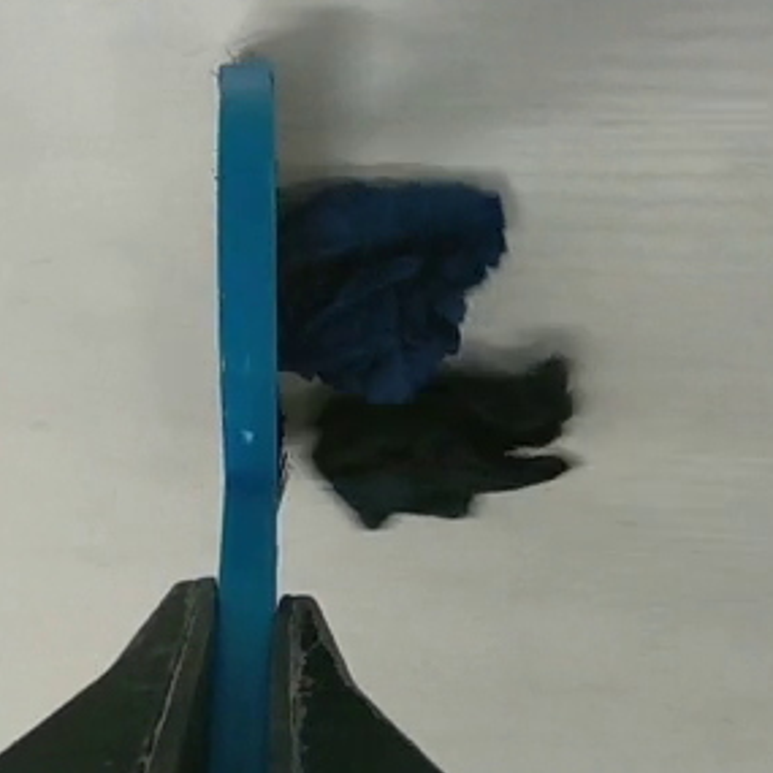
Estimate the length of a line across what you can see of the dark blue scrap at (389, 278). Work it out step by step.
True size ≈ 4.4 cm
Opposite edges: (386, 403), (392, 183)
Apparent size = √((392 - 386)² + (403 - 183)²) = 220 px
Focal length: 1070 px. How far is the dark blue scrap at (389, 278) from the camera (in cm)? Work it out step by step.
Distance = focal length × true size / apparent size = 1070 × 4.4 / 220 = 21.4 cm
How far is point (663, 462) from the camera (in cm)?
23.2
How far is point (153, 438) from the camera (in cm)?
26.5
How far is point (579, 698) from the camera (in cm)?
28.6
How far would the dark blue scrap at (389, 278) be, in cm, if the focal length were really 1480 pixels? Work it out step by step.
Distance = focal length × true size / apparent size = 1480 × 4.4 / 220 = 29.6 cm
